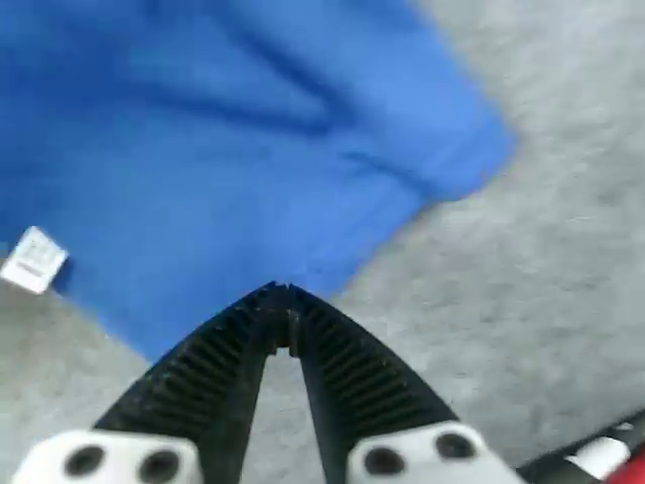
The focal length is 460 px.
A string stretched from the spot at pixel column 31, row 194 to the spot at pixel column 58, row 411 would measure 10.9 cm.
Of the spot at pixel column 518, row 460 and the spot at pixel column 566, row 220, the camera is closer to the spot at pixel column 566, row 220.
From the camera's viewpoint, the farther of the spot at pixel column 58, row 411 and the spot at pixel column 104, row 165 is the spot at pixel column 58, row 411.
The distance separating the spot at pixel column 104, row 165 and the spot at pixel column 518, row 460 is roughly 23.6 cm.
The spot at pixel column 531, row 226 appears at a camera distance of 18.0 cm.
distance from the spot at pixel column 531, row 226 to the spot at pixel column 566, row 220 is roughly 1.3 cm
